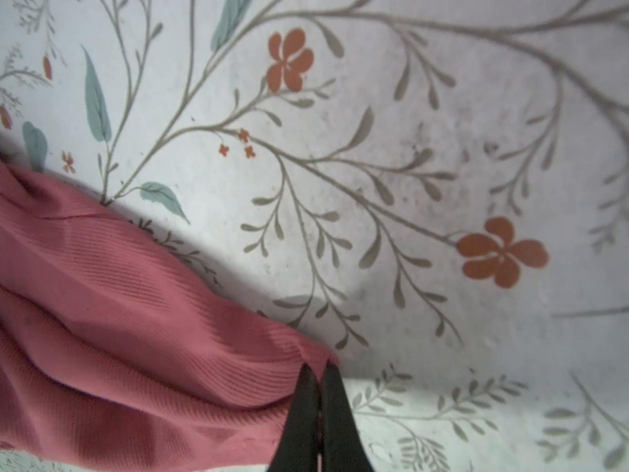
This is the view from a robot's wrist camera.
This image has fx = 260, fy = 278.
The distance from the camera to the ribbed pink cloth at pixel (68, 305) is 13.9 centimetres.
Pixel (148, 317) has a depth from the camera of 12.1 centimetres.
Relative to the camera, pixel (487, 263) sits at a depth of 7.0 centimetres.
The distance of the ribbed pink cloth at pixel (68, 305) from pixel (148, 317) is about 5.4 centimetres.
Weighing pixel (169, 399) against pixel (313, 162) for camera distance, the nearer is pixel (313, 162).
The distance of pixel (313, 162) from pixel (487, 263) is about 5.6 centimetres.
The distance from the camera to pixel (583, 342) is 6.7 centimetres.
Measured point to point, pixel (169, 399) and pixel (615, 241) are 16.5 centimetres apart.
